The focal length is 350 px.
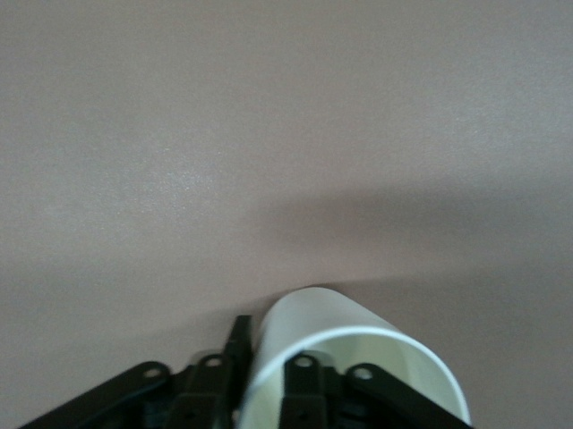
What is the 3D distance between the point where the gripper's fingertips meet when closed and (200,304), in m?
0.050

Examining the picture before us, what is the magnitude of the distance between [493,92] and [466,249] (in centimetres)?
8.6

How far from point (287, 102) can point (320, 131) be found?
24mm

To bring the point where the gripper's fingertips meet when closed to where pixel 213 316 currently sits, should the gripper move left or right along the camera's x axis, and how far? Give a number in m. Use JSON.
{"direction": "left", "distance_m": 0.032}

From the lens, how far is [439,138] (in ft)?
0.610

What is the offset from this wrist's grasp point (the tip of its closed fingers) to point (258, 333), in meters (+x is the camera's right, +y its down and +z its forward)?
(-0.006, -0.001, 0.021)

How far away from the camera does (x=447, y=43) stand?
0.183 metres

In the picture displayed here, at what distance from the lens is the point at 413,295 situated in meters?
0.190

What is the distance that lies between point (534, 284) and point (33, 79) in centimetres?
29.7

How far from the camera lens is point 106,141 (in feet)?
0.621

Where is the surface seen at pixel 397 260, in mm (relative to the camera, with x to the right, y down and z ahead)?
(59, 23, 190)

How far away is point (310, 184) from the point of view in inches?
7.42

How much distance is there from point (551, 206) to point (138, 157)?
0.743ft

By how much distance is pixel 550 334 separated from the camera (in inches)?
7.49

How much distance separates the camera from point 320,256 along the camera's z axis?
0.624ft

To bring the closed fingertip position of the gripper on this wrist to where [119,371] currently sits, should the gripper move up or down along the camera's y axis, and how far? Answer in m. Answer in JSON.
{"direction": "down", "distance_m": 0.025}

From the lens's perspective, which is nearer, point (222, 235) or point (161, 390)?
point (161, 390)

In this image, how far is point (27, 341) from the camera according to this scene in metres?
0.196

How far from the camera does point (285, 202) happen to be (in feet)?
0.621

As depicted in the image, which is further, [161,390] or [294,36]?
[294,36]

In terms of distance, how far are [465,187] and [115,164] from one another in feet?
0.627

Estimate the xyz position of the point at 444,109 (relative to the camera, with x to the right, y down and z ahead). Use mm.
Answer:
(83, -59, 185)

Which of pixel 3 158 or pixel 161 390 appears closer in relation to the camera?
pixel 161 390

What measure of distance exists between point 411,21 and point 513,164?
0.094 m

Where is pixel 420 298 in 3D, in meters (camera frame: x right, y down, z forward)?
(0.072, 0.044, 0.190)
